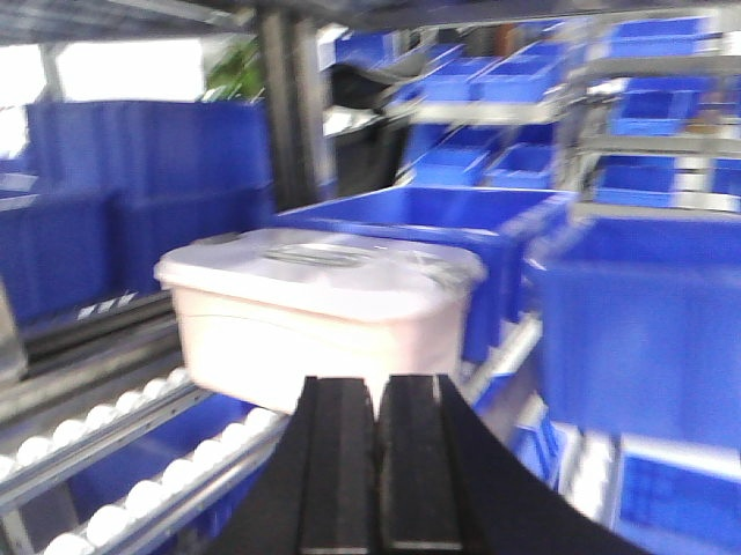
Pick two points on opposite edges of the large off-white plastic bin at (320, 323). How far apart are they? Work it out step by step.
True span ~ 29.6 cm
Opposite edges: (175, 308), (460, 338)
Span in pixels = sqrt((460 - 175)**2 + (338 - 308)**2) = 287 px
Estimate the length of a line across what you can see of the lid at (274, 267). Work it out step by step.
True span ~ 32.4 cm
Opposite edges: (165, 254), (467, 290)
Span in pixels = sqrt((467 - 165)**2 + (290 - 254)**2) = 304 px
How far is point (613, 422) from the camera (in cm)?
54.2
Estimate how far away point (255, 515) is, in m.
0.078
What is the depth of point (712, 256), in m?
0.762
